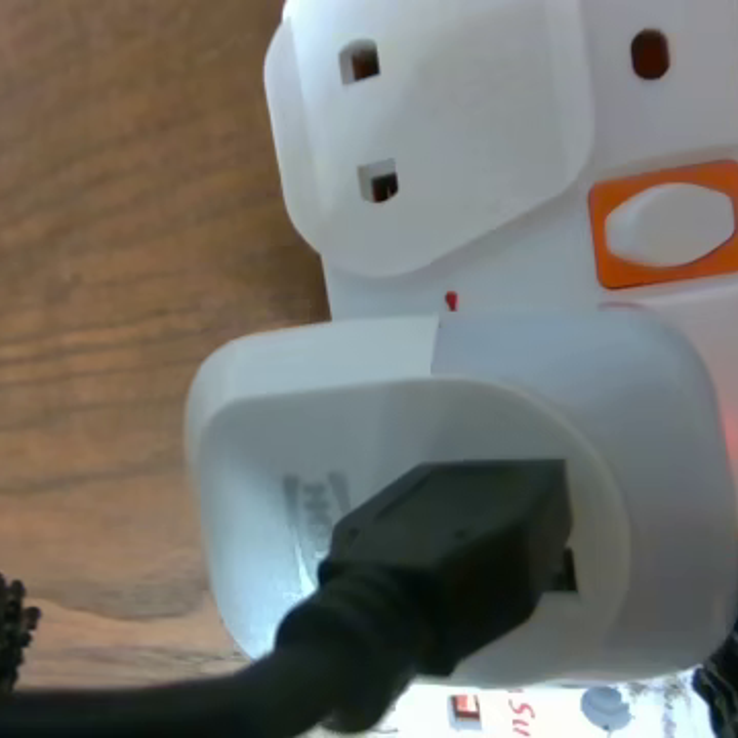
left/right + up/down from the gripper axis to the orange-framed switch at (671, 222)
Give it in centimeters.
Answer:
Aligning the claw with the orange-framed switch at (671, 222) in the tool frame takes 4.9 centimeters right and 5.1 centimeters up.
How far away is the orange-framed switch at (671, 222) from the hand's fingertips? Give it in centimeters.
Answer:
Something like 7.4 centimeters.
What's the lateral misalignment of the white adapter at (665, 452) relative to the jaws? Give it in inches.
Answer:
1.4 inches right to line up with the white adapter at (665, 452).
